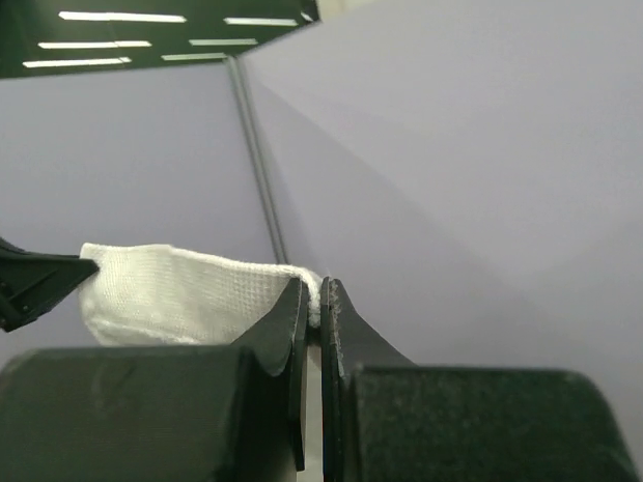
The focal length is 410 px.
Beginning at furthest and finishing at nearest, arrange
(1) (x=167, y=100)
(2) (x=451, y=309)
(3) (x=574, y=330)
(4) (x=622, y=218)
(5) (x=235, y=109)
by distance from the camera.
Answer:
(5) (x=235, y=109)
(1) (x=167, y=100)
(2) (x=451, y=309)
(3) (x=574, y=330)
(4) (x=622, y=218)

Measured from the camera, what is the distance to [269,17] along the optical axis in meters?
3.115

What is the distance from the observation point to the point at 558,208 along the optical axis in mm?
641

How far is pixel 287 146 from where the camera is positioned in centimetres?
102.5

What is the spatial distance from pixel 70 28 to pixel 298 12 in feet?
5.309

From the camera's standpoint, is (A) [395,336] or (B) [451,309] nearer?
(B) [451,309]

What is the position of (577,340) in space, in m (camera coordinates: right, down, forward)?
(0.435, 0.169, 0.684)

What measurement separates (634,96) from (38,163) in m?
1.015

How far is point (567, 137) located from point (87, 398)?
71.1cm

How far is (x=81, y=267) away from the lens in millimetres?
402

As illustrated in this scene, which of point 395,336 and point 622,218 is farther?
point 395,336

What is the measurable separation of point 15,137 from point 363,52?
0.696 m

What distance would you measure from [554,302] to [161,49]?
3.097m

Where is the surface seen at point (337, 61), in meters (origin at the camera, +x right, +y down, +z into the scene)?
(0.034, -0.378, 0.850)

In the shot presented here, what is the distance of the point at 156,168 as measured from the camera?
0.938 m

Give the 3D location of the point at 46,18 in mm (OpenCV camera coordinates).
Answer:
(-1828, -1480, 2667)

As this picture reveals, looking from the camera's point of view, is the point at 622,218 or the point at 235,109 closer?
the point at 622,218

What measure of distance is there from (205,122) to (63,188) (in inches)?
14.05

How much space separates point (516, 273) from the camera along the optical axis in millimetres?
720

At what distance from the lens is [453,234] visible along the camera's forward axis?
78.5 cm

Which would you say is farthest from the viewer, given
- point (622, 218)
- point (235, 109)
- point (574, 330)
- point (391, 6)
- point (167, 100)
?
point (235, 109)

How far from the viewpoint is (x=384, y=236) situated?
35.61 inches

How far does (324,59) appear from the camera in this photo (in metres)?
0.874
